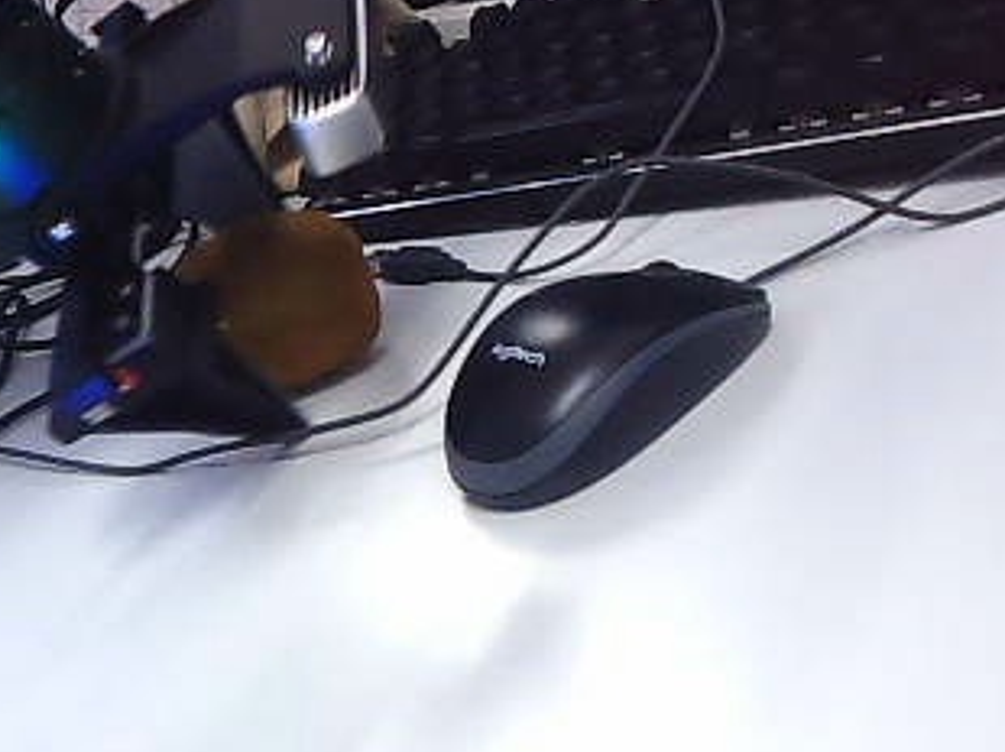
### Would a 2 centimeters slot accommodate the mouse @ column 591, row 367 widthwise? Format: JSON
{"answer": false}

